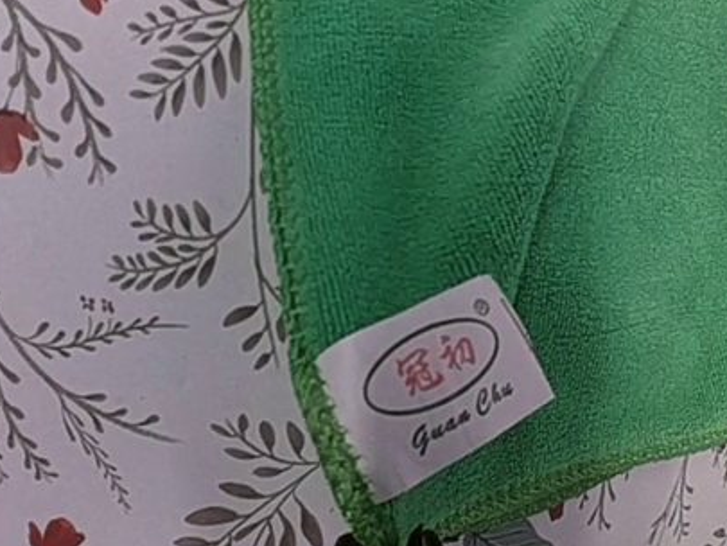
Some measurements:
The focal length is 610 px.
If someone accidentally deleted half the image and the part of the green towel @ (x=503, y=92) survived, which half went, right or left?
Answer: left
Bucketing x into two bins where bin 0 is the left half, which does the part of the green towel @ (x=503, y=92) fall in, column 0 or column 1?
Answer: column 1
